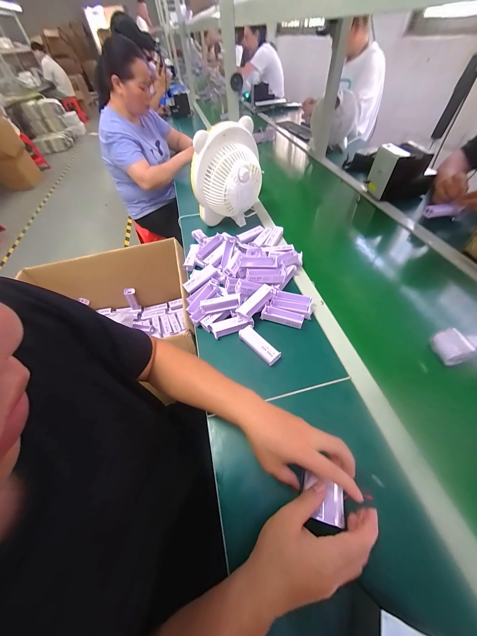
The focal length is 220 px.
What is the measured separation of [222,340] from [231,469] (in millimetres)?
259

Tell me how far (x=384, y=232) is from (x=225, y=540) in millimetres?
1084

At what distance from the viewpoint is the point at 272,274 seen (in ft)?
1.84

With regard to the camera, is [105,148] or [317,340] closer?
[317,340]

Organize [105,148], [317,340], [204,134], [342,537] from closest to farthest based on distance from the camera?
1. [342,537]
2. [317,340]
3. [204,134]
4. [105,148]

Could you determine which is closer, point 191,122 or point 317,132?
point 317,132

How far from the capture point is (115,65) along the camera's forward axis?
3.051 feet

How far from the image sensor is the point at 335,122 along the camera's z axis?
1.14 meters

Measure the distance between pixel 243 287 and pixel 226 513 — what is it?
429mm

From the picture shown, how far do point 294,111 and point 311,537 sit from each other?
2.43 m

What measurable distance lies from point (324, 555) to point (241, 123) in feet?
3.05

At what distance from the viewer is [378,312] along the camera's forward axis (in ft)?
4.11

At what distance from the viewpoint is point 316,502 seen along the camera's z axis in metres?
0.28

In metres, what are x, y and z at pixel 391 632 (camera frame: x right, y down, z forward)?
(0.150, 0.308, 0.214)

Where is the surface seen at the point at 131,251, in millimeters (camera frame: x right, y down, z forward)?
(-387, -241, 789)

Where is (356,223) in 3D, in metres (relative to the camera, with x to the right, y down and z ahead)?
(0.521, -0.418, 0.960)

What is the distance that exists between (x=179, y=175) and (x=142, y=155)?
0.19m

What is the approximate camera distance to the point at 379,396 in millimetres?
428

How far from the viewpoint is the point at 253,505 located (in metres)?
0.35

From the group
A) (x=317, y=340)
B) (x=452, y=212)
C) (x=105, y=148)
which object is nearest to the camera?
(x=317, y=340)

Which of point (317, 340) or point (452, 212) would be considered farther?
point (452, 212)

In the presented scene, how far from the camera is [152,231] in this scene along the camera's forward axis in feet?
4.54

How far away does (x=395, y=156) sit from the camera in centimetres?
73.6
